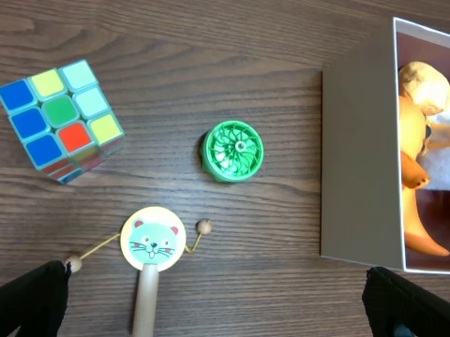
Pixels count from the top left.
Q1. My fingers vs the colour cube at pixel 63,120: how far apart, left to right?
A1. left 95 mm

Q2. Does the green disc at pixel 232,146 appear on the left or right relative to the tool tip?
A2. right

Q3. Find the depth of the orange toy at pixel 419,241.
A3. 250 mm

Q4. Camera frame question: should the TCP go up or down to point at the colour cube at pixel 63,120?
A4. up

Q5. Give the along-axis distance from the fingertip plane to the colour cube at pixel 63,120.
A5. 110 mm

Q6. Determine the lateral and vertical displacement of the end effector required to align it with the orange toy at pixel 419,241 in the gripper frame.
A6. right 168 mm; down 92 mm

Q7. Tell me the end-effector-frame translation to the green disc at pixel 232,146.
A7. right 12 mm; down 22 mm; forward 165 mm

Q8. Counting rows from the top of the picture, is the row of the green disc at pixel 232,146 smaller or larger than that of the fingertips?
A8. smaller

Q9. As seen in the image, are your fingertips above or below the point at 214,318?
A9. above

